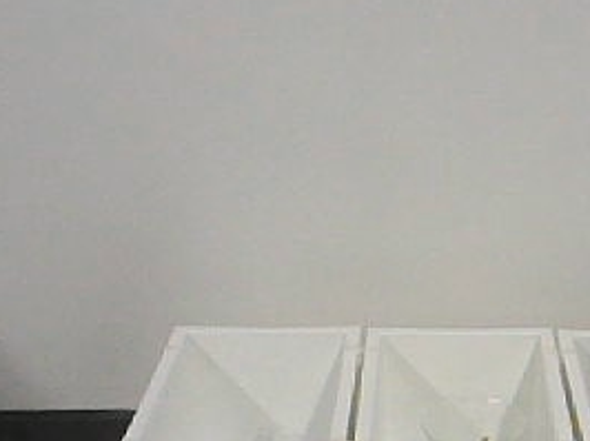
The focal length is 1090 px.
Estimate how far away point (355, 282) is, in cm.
95.4
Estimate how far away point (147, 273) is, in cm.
94.3
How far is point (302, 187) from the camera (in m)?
0.914
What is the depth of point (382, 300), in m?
0.960
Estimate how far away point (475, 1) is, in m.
0.855
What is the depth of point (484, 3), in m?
0.856
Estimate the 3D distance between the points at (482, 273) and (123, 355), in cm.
33.0
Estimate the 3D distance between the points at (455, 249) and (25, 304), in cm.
38.3
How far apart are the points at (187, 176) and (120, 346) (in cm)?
17.7
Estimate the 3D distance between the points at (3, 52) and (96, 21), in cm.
8.4
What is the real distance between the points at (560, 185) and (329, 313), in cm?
23.1
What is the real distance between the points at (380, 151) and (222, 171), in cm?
13.2
